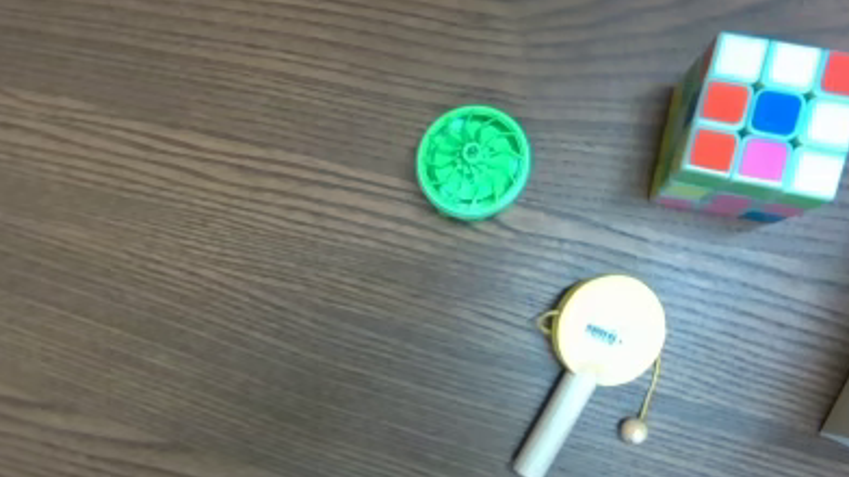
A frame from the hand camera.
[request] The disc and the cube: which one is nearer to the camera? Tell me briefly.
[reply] It looks like the cube is nearer.
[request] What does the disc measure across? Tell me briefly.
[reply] roughly 5.2cm
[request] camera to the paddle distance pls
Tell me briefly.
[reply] Maybe 31.6cm.
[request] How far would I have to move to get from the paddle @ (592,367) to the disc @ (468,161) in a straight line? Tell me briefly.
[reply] ~10.9cm
